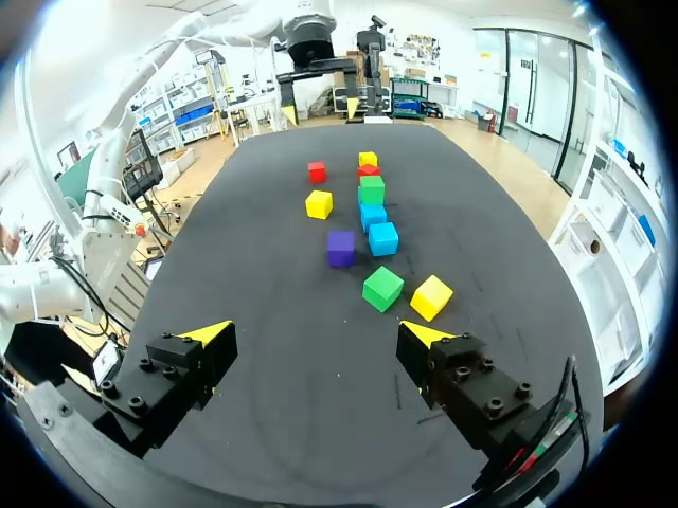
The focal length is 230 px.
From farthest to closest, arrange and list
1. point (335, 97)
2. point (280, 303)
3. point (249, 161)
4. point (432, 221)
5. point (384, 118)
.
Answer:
1. point (335, 97)
2. point (384, 118)
3. point (249, 161)
4. point (432, 221)
5. point (280, 303)

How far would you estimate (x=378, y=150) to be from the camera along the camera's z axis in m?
0.507

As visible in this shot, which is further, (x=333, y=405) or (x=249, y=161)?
(x=249, y=161)

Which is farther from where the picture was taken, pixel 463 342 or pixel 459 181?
pixel 459 181

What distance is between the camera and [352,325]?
21.8 cm

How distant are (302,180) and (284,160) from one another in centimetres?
12.7

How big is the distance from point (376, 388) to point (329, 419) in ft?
0.165

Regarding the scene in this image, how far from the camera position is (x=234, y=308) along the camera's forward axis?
0.242m

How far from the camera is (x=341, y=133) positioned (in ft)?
2.033

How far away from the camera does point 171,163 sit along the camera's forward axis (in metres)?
2.345

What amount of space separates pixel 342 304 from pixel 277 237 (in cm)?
14.3

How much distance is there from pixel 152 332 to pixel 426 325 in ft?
1.105

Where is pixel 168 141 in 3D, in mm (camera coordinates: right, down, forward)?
(-3218, -2184, 3430)

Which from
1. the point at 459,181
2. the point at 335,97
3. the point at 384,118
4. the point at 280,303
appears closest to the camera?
the point at 280,303

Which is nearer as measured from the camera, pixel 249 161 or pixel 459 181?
pixel 459 181

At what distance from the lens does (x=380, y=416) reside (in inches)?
5.86

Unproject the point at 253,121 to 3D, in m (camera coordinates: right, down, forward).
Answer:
(-0.912, -1.620, 2.463)

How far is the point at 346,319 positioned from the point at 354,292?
0.034 metres

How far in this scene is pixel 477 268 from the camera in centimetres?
24.5

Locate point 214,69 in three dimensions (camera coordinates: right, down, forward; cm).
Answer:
(-192.0, -310.3, 262.5)

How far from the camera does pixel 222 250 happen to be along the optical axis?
31.2 centimetres

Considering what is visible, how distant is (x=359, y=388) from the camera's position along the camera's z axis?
0.560 feet

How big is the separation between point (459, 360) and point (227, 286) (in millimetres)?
268
